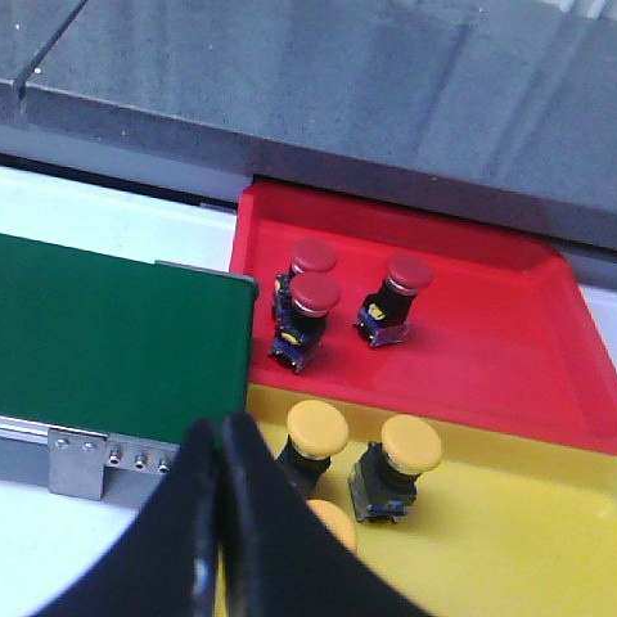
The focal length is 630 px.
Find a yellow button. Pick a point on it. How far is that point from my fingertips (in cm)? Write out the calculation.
Where the fingertips would meet: at (234, 467), depth ≈ 11.7 cm
Yellow button: at (318, 427), depth ≈ 37.6 cm
Forward = object depth - fingertip depth = 37.6 - 11.7 = 25.9 cm
Right of the fingertips ≈ 5.6 cm
Down from the fingertips ≈ 4.7 cm
Distance = √(forward² + right² + down²) = √(25.9² + 5.6² + 4.7²) = 26.9 cm
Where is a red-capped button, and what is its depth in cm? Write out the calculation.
Pixel: (312, 256)
Edges: (292, 255), (336, 255)
Apparent size = 336 - 292 = 44 px
Actual size ≈ 3.5 cm
Distance = focal length × actual size / apparent size = 630 × 3.5 / 44 = 50.1 cm
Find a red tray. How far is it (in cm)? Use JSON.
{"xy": [503, 354], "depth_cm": 55.8}
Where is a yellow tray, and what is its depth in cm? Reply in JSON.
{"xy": [518, 527], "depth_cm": 43.7}
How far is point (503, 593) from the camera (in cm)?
40.0
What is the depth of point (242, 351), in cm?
42.0
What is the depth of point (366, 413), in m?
0.456
